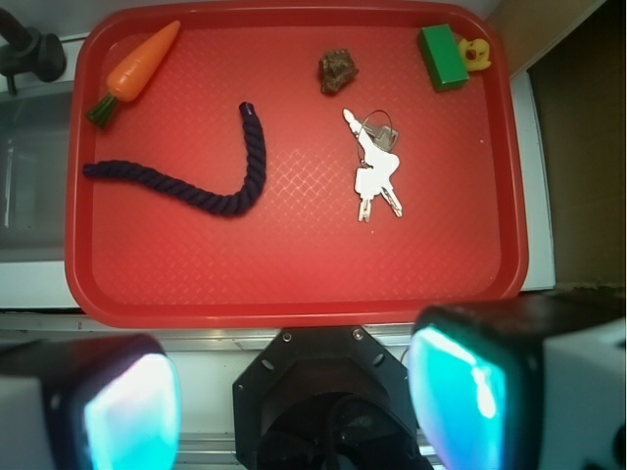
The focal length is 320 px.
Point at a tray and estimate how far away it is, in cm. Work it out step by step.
Pixel: (295, 305)
Endpoints: (68, 165), (518, 160)
Apparent size = sqrt((518 - 68)^2 + (165 - 160)^2) = 450 px
Real size: about 41.9 cm
Distance = focal length * real size / apparent size = 320 * 41.9 / 450 = 29.8 cm
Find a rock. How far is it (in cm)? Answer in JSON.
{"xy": [338, 71], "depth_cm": 29.3}
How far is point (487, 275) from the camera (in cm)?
30.1
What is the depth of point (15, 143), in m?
0.295
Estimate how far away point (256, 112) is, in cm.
30.3
